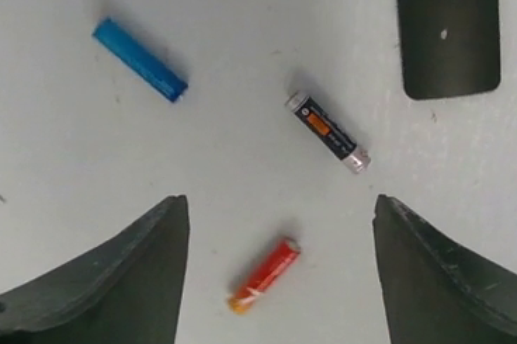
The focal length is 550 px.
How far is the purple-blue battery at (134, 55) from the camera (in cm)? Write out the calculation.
Real size: about 4.3 cm
Opposite edges: (98, 24), (182, 95)
Apparent size = sqrt((182 - 98)^2 + (95 - 24)^2) = 110 px
Depth = focal length * real size / apparent size = 550 * 4.3 / 110 = 21.5 cm
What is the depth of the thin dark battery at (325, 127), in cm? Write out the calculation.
Real size: about 4.4 cm
Opposite edges: (293, 95), (365, 168)
Apparent size = sqrt((365 - 293)^2 + (168 - 95)^2) = 103 px
Depth = focal length * real size / apparent size = 550 * 4.4 / 103 = 23.5 cm
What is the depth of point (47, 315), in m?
0.072
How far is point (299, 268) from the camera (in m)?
0.255
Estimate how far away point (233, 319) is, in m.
0.266
